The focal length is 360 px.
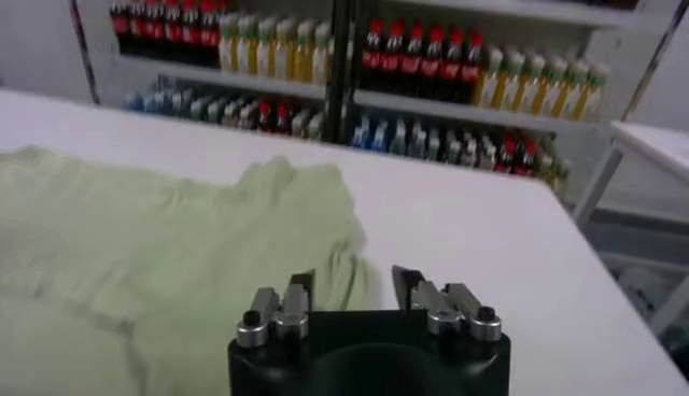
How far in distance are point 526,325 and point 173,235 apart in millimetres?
406

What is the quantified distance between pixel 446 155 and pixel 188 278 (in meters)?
1.209

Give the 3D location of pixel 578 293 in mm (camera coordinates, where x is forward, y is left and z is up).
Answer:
(417, -271, -107)

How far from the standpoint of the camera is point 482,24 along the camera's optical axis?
1.464 metres

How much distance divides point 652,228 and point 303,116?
7.314 ft

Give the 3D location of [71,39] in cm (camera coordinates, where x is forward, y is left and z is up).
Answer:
(206.9, 162.0, 95.3)

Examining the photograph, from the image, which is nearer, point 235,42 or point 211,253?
point 211,253

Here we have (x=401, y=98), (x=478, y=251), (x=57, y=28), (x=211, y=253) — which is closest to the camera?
(x=211, y=253)

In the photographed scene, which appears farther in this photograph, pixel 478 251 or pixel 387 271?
pixel 478 251

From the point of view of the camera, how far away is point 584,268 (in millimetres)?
459

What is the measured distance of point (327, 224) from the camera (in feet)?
1.537

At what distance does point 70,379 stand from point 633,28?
1601 millimetres

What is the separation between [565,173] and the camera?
1.364 m

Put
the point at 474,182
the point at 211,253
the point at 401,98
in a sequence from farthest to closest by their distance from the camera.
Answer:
1. the point at 401,98
2. the point at 474,182
3. the point at 211,253

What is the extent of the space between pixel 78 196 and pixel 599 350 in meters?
0.637

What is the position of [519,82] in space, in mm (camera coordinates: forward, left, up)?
(1259, -607, 426)

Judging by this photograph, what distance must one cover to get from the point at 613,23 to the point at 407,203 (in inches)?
44.85

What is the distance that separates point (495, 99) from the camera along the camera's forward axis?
1.301 metres

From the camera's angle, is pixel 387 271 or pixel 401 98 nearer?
pixel 387 271

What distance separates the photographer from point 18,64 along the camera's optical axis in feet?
7.202

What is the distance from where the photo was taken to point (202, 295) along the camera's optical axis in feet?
1.151

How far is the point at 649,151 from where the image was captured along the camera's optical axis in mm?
944

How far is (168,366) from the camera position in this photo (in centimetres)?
28.5
